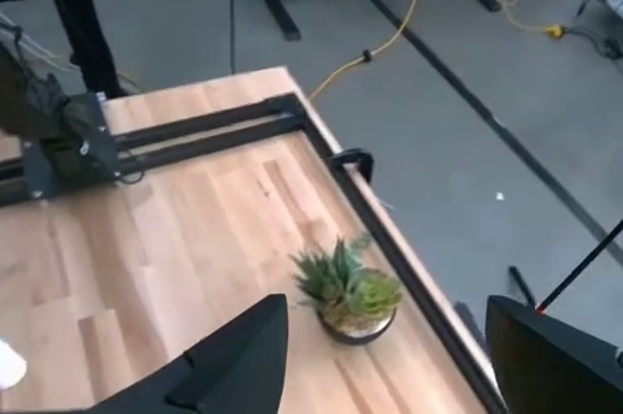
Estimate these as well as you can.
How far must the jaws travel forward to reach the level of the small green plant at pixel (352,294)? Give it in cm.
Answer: Roughly 39.3 cm.
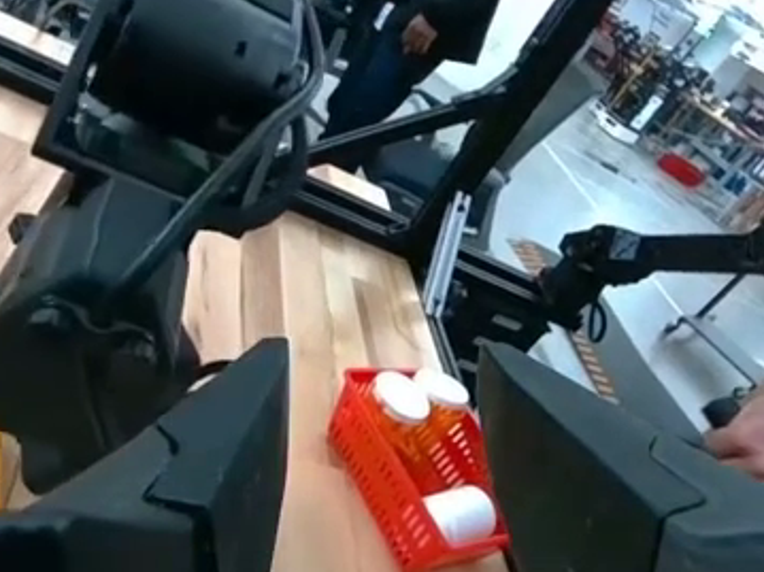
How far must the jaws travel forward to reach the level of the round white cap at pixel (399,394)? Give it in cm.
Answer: Roughly 34.5 cm.
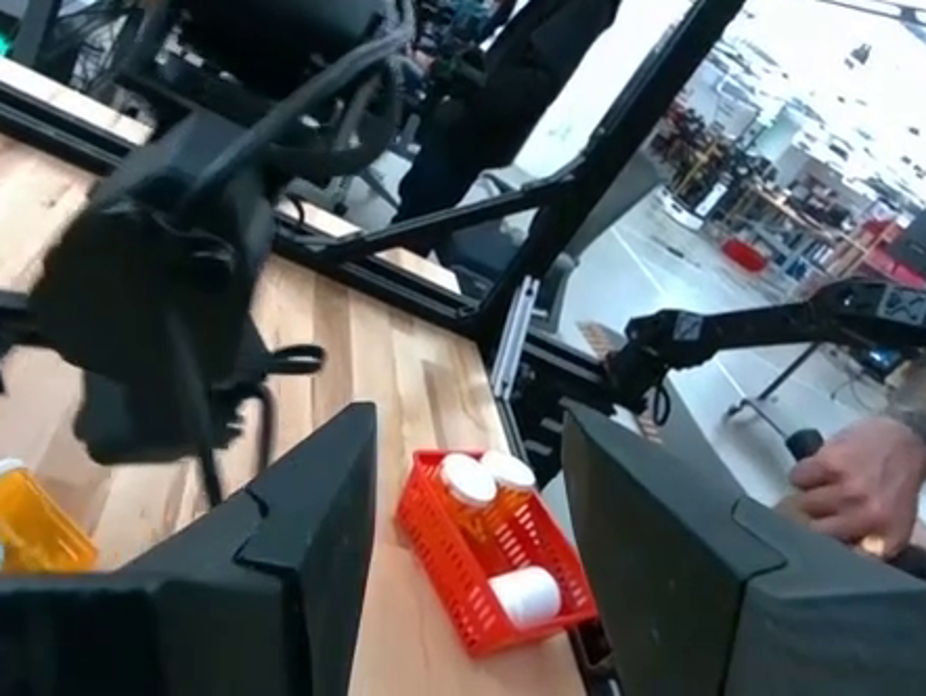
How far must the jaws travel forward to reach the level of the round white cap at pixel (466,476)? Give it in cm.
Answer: Roughly 34.0 cm.
